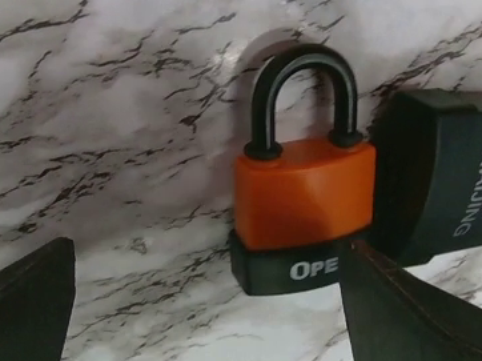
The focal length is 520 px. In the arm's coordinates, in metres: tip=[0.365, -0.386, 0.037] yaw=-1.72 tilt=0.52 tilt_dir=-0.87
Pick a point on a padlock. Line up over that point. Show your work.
Padlock: pixel (304, 192)
Going straight down, the gripper lands at: (190, 218)
Offset right in the picture: about 0.028 m
Offset up in the picture: about 0.014 m
Picture right, in the arm's axes = (cos(yaw), sin(yaw)) = (cos(-1.72), sin(-1.72)) = (-0.149, -0.989)
Picture up, in the arm's axes = (-sin(yaw), cos(yaw)) = (0.989, -0.149)
Move = offset right * picture right + offset up * picture up = 0.028 * (-0.149, -0.989) + 0.014 * (0.989, -0.149) = (0.010, -0.030) m
Target = tip + move = (0.365, -0.386) + (0.010, -0.030) = (0.375, -0.416) m
Distance to move = sqrt(0.010^2 + (-0.030)^2) = 0.032 m
Already lined up (within 0.02 m)? 0.032 >= 0.02, so no
